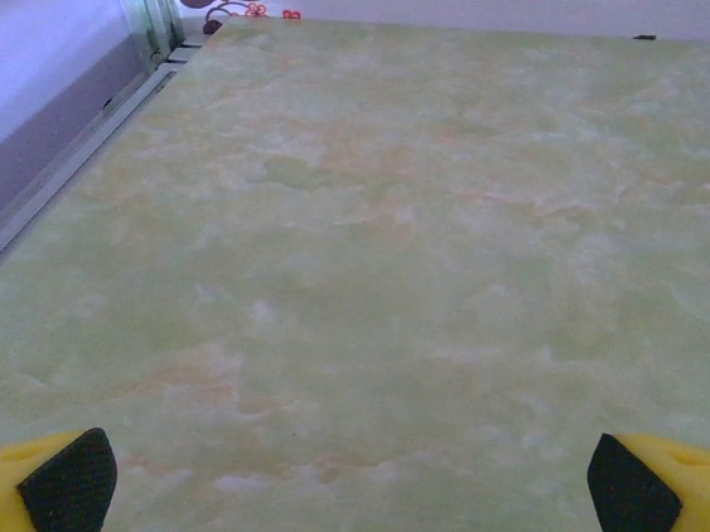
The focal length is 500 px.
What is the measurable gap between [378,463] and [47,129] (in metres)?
0.339

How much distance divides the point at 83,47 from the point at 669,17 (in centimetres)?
44.7

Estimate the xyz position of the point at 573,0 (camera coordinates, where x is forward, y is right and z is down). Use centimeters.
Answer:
(38.0, 16.7, -20.3)

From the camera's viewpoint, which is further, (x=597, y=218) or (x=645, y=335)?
(x=597, y=218)

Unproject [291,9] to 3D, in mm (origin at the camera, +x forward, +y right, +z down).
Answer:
(424, -54, -220)

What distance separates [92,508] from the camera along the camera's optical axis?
0.093 m

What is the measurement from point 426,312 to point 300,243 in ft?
0.231

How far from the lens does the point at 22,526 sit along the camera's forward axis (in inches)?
2.87

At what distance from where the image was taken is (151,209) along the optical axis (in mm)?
258

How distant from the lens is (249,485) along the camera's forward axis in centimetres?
16.1

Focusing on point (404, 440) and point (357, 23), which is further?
point (357, 23)

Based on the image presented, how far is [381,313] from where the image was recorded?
0.209 metres

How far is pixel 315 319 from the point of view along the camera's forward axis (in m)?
0.208

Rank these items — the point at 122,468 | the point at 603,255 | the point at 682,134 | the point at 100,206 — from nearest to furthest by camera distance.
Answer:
the point at 122,468, the point at 603,255, the point at 100,206, the point at 682,134

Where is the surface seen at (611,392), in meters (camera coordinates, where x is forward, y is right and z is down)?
(0.183, 0.094, 0.047)

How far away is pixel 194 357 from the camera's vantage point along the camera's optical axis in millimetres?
196

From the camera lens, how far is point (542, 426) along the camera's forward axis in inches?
6.84

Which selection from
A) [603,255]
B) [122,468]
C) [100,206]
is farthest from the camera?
[100,206]

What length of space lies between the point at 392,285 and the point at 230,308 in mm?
71

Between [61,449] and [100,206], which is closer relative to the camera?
[61,449]

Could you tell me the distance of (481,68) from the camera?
0.358 m

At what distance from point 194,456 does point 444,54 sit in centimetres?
32.9

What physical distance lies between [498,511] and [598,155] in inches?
8.34
